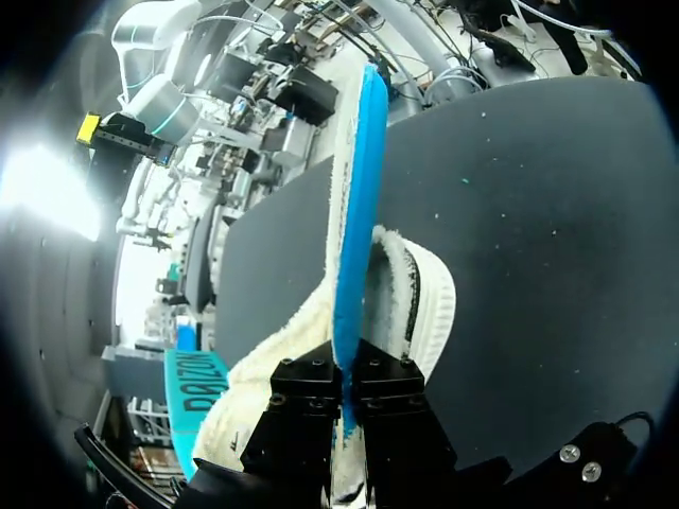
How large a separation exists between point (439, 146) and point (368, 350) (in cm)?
16.6

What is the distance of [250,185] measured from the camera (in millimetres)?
2966

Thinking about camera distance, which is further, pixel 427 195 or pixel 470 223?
pixel 427 195

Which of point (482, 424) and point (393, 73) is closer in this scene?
point (482, 424)

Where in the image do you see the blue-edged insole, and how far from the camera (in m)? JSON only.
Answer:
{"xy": [360, 203], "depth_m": 0.067}

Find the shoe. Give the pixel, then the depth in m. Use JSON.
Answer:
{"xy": [419, 308], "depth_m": 0.111}

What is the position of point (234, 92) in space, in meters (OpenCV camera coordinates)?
(-1.078, -1.644, 1.529)

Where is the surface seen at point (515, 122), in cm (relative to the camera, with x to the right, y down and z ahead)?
(13.0, -10.6, 10.9)

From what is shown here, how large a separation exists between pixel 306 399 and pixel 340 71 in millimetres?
3060

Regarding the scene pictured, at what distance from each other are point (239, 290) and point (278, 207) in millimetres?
200

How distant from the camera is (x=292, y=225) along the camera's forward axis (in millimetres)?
310

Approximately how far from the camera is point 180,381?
285 millimetres

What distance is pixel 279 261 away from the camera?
0.31 m

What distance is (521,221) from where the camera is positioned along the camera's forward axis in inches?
4.22

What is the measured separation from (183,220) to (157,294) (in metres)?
1.85

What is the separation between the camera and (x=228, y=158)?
316.9 cm

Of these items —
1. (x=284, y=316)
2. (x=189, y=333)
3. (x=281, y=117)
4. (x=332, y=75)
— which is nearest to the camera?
(x=284, y=316)

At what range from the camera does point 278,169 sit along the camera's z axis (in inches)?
84.37

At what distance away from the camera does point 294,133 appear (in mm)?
1747
